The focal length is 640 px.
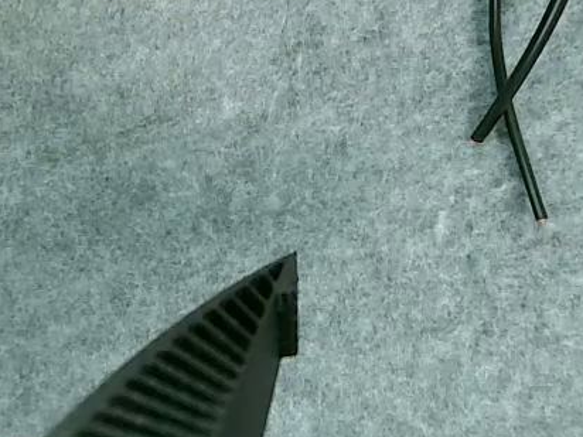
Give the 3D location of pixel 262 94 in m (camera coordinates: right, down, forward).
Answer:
(-0.011, -0.046, 0.234)

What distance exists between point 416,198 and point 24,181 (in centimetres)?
16.0

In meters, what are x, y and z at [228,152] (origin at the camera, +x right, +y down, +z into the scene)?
(-0.023, -0.025, 0.239)

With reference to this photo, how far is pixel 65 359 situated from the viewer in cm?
26.3

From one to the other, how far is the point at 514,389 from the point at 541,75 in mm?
103

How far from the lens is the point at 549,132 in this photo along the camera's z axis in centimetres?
20.3

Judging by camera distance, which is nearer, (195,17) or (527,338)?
(527,338)

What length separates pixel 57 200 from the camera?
10.36 inches

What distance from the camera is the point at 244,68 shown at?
9.31 inches

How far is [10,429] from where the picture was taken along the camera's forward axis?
271 millimetres

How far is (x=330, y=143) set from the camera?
0.226m

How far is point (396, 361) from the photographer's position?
22.1cm

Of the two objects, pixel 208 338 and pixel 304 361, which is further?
pixel 304 361

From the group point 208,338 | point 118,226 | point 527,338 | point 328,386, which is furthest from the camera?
point 118,226

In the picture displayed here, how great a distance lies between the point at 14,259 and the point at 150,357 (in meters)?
0.194

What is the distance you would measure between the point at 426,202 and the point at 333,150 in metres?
0.038

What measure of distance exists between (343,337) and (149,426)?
143 millimetres

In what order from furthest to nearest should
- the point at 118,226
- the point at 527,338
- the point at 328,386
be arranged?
the point at 118,226, the point at 328,386, the point at 527,338

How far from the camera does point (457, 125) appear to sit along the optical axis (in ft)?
0.696

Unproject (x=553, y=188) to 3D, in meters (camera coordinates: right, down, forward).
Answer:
(0.085, -0.010, 0.203)

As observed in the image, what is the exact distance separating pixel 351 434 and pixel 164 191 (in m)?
0.112

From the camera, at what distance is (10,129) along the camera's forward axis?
0.884 feet
